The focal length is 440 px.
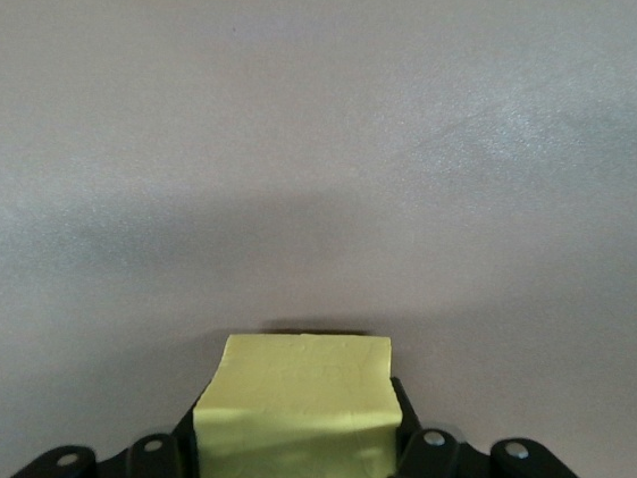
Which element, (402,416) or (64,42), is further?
(64,42)

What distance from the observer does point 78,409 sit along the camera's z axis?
0.202 meters

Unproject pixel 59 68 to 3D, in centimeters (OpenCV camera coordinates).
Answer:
(-10.8, -7.1, 18.6)

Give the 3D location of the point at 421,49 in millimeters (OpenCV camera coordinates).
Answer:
(43, -79, 179)

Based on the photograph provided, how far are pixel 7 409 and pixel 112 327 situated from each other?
0.207 feet

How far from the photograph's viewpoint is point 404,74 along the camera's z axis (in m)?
0.181

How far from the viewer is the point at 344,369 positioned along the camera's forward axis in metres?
0.149

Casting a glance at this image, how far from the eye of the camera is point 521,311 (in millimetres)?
190

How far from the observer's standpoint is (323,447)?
0.396 feet

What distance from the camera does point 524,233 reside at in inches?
7.33

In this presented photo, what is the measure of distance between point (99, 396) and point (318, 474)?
12.7 cm

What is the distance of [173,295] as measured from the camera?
19.5 cm

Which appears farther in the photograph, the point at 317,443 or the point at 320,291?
the point at 320,291

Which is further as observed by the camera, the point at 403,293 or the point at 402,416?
the point at 403,293

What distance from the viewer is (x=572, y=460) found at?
7.75 inches

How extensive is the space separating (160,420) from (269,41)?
173 millimetres

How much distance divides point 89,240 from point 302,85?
0.114 metres

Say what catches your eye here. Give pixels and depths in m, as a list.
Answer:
- yellow block (296, 416): 0.121 m
